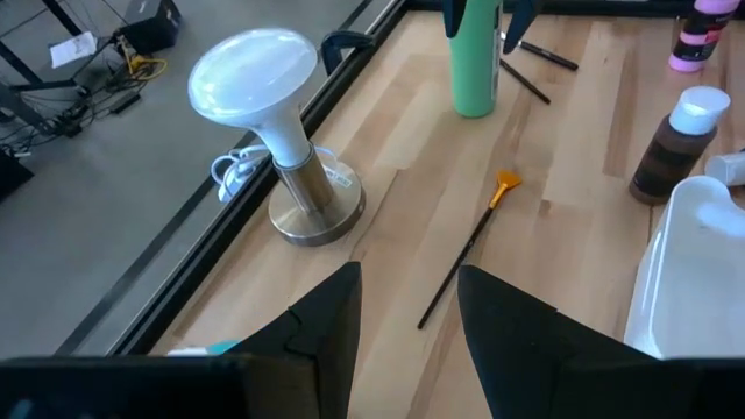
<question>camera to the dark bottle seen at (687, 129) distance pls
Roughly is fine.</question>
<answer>26 centimeters.</answer>
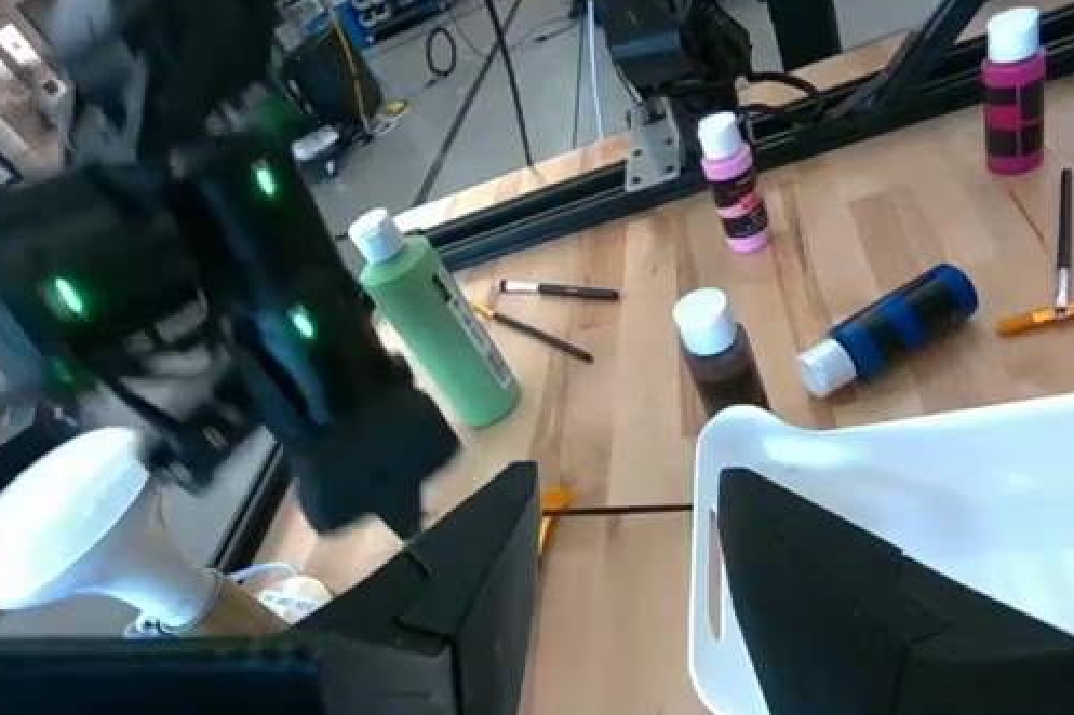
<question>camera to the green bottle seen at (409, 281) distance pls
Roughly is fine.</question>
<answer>42 centimeters.</answer>
